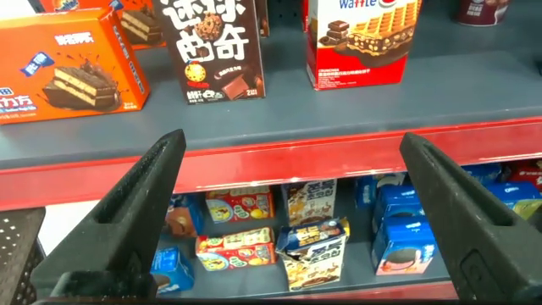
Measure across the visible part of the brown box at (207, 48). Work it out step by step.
True size ≈ 8.9 cm
Endpoints: (169, 52), (258, 43)
Apparent size = √((258 - 169)² + (52 - 43)²) = 89 px
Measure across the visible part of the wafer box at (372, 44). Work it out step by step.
True size ≈ 10.7 cm
Endpoints: (307, 44), (412, 44)
Apparent size = 412 - 307 = 105 px
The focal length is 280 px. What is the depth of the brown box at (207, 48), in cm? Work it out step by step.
Depth = focal length × true size / apparent size = 280 × 8.9 / 89 = 28.0 cm
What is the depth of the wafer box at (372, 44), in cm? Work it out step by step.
Depth = focal length × true size / apparent size = 280 × 10.7 / 105 = 28.5 cm
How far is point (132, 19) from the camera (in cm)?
41.7
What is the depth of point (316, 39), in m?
0.278
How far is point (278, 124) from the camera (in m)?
0.277
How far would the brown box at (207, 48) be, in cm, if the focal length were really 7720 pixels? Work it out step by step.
Depth = focal length × true size / apparent size = 7720 × 8.9 / 89 = 772.0 cm
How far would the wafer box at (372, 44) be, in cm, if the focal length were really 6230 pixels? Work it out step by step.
Depth = focal length × true size / apparent size = 6230 × 10.7 / 105 = 634.9 cm
